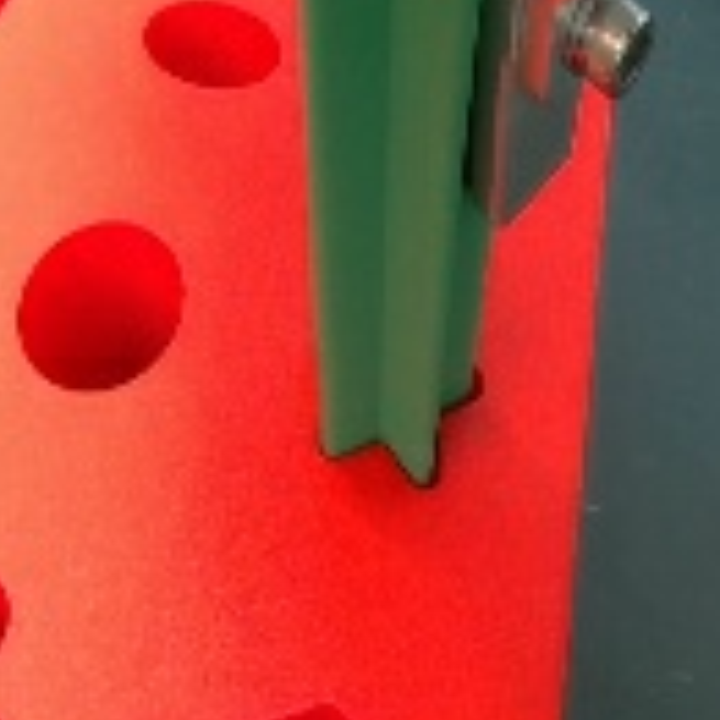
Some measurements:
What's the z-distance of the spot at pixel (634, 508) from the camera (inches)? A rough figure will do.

Its depth is about 9 inches.

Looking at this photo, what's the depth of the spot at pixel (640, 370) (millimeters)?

Close to 251 millimeters.

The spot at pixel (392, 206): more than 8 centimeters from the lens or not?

yep

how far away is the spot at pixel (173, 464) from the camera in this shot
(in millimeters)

181 millimeters, roughly.

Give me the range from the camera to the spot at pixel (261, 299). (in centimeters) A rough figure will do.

Its depth is about 20 centimeters.

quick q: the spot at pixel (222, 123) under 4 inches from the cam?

nope

